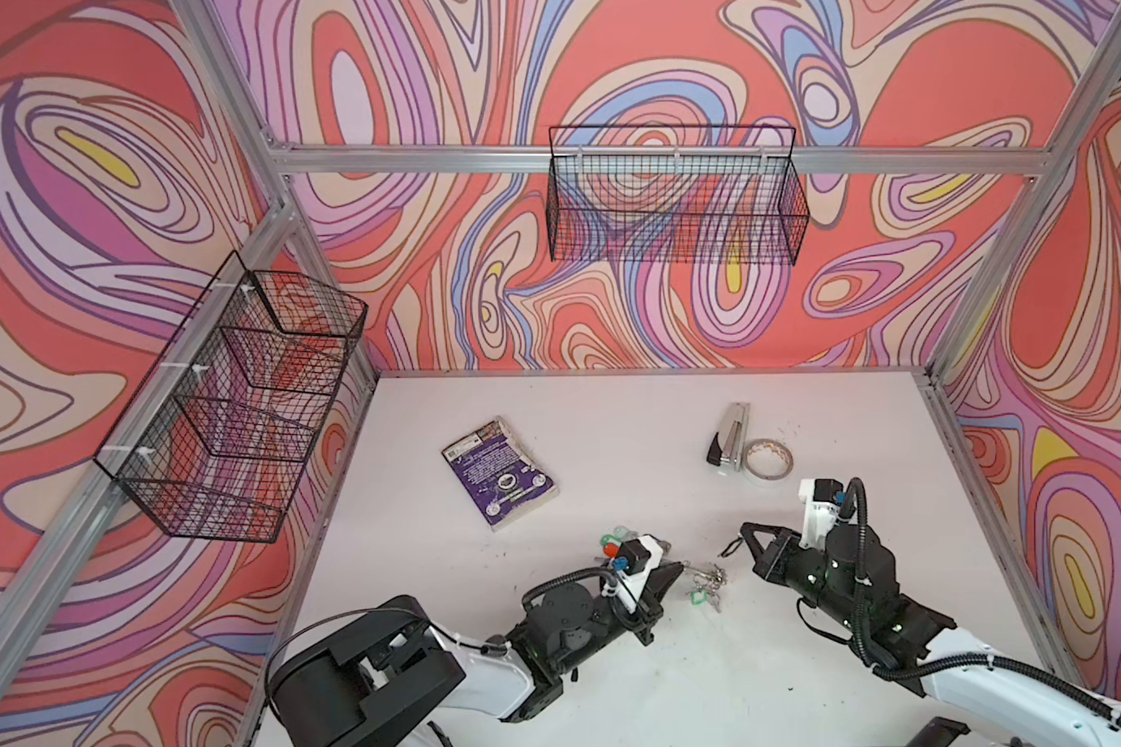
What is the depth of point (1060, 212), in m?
0.944
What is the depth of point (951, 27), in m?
0.820
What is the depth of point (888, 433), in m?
1.154
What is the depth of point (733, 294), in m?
1.162
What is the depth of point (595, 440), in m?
1.116
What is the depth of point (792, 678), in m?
0.848
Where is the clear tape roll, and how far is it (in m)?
(768, 461), 1.092 m
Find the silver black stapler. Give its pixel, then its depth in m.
(726, 450), 1.083 m
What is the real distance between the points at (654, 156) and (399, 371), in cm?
70.3
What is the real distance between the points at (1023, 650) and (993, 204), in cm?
72.3
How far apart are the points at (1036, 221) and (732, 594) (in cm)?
80.1
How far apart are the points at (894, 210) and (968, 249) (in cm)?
17.1
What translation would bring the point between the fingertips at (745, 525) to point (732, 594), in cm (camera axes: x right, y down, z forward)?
-0.1, 12.4, 10.2
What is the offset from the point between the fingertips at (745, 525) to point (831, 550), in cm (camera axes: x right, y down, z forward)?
5.4, -0.4, -19.2
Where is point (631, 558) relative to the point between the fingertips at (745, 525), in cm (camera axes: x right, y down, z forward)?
-15.9, 1.5, -14.7
